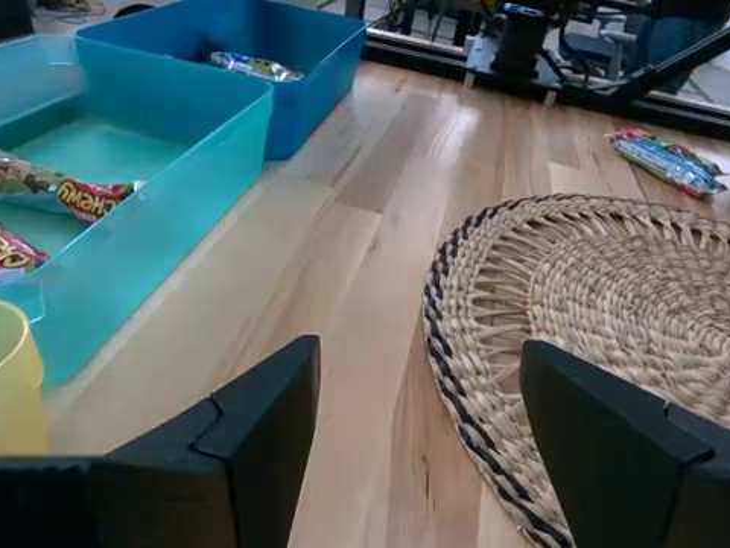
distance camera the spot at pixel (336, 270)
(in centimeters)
31.1 cm

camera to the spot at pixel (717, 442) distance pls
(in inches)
2.4 in

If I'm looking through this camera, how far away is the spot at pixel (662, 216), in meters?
0.411 m

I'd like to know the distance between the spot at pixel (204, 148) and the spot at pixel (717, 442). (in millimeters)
279 mm

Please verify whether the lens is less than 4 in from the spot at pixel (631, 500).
Yes

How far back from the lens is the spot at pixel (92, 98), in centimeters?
41.4 cm

